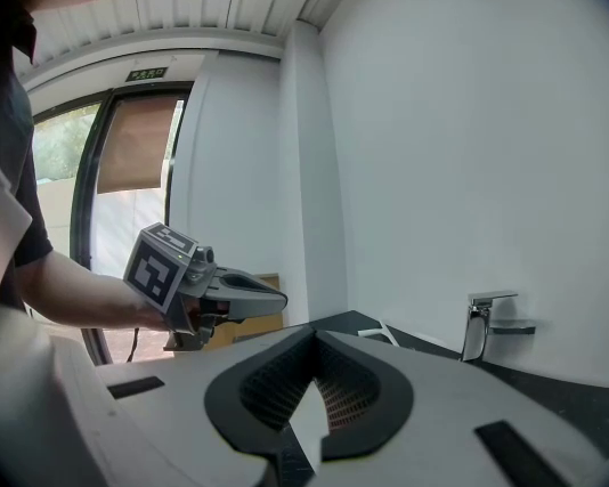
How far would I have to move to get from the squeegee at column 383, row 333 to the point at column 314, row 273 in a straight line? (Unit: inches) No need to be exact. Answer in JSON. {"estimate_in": 14}
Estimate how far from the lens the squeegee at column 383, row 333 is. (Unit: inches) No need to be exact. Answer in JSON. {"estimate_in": 18}
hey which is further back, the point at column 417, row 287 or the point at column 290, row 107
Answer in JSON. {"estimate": "point at column 290, row 107"}
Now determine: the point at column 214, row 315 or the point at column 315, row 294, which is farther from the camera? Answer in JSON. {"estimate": "point at column 315, row 294"}
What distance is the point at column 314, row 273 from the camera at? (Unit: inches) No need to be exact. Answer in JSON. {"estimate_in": 28}
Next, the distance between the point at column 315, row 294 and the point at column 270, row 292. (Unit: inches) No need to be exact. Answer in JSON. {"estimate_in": 20}
